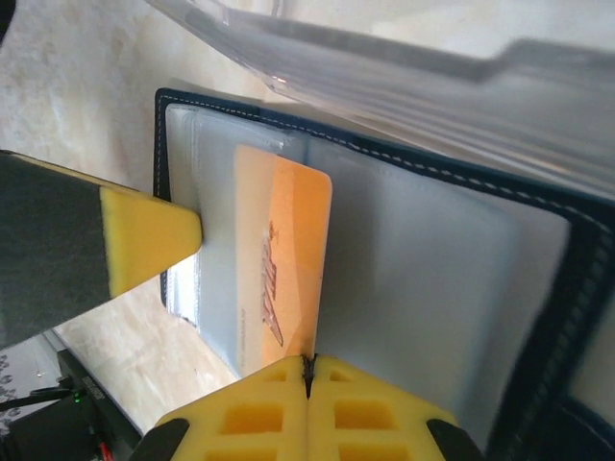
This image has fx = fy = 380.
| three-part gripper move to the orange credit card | 0.7 cm to the left / 3.8 cm up / 2.6 cm forward |
